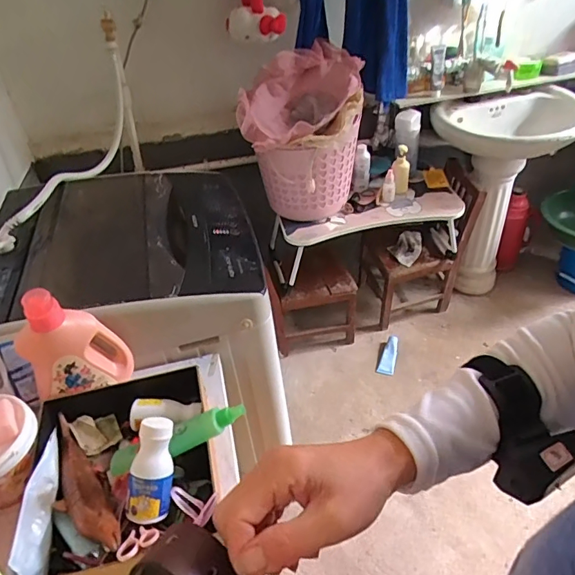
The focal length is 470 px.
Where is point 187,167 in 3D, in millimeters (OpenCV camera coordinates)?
(-333, -402, 1575)

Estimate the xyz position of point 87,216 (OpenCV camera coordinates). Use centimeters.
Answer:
(-43.6, -15.5, 102.4)

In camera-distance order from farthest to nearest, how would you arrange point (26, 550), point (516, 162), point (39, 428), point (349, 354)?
point (349, 354), point (516, 162), point (39, 428), point (26, 550)

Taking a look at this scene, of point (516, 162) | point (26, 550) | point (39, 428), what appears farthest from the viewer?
point (516, 162)

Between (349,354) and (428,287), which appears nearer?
(349,354)

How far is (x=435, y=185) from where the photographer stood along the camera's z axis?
1.614 m

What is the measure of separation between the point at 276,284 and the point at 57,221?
0.779m

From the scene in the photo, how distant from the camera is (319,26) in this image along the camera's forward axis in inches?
56.08

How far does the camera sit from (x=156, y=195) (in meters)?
1.073

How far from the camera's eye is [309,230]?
58.68 inches

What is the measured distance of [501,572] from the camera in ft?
3.984

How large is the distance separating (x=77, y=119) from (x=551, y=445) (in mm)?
1584

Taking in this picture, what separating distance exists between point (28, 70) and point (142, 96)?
32.3cm

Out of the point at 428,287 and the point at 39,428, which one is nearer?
the point at 39,428

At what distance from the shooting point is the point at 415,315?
6.107 feet

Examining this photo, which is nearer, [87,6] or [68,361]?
[68,361]

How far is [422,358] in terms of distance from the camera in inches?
69.31

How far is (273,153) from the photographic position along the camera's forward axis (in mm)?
1298

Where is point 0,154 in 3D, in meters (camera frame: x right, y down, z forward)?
(-0.788, -0.366, 1.294)

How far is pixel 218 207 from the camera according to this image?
1059 mm

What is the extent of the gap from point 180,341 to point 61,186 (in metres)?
0.530

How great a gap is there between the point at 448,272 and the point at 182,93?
1.122 metres

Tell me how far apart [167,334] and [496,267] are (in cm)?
155.5
